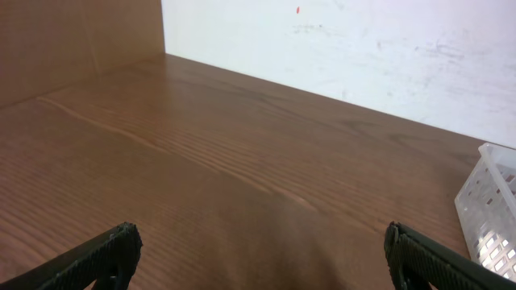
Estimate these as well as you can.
Suppose you drive the end effector forward by 35 centimetres. Would you still come up short of the container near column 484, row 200? True or false?
Answer:
False.
Do we move right or left to line up with the container?
Answer:
Right.
